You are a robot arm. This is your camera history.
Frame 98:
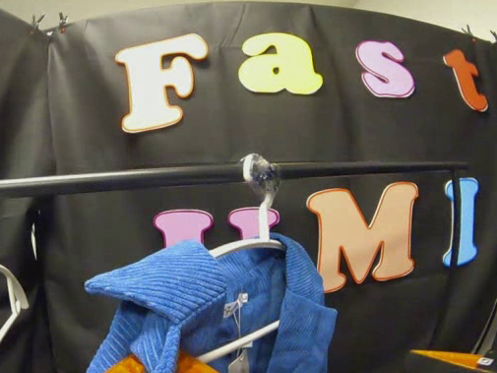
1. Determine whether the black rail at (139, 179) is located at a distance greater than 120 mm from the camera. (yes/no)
Yes.
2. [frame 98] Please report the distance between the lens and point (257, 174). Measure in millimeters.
277 mm.
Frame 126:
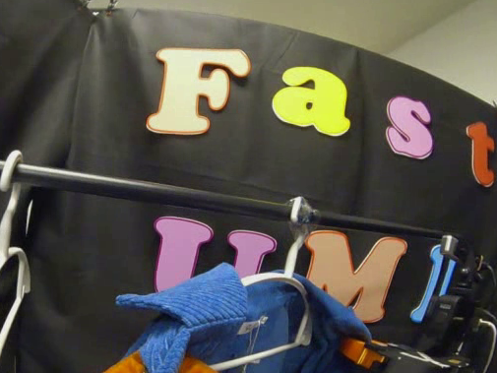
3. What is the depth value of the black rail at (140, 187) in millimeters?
221 mm.
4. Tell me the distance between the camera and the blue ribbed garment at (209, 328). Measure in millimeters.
133 mm.
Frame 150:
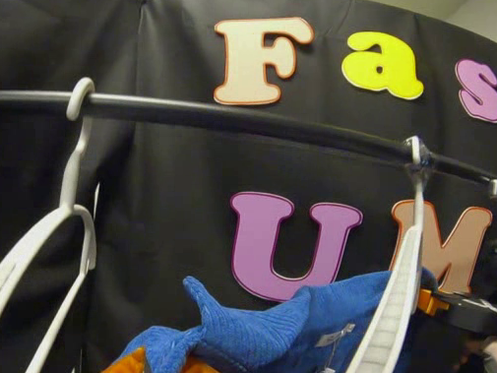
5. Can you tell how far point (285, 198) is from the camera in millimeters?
708 mm.
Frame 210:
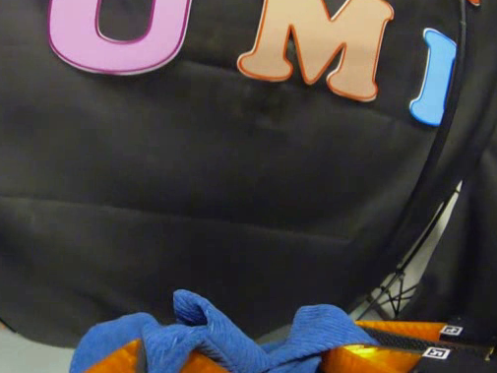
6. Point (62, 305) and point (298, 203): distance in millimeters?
683 mm.
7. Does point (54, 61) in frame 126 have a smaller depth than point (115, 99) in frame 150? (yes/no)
No.
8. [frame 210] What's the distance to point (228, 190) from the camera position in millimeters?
629 mm.
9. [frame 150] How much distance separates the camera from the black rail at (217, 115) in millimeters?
188 mm.
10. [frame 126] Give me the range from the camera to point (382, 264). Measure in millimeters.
774 mm.
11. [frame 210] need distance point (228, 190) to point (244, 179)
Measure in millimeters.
40 mm.
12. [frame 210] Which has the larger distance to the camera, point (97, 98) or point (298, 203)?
Point (298, 203).
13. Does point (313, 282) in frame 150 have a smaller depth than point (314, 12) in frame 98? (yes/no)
Yes.
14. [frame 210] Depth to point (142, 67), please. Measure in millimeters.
468 mm.
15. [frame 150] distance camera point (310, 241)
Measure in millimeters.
694 mm.
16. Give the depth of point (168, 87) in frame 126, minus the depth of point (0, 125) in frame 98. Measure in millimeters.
223 mm.
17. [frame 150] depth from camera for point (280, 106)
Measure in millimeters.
732 mm.
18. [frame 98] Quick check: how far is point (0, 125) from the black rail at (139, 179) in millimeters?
610 mm.
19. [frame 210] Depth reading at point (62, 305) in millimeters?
680 mm.
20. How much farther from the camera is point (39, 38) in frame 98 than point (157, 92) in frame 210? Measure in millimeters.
235 mm.
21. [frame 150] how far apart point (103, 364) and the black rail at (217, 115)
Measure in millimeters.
875 mm.
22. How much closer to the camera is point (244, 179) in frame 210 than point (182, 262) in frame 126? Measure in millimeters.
96 mm.
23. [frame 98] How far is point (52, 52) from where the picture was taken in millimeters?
774 mm.
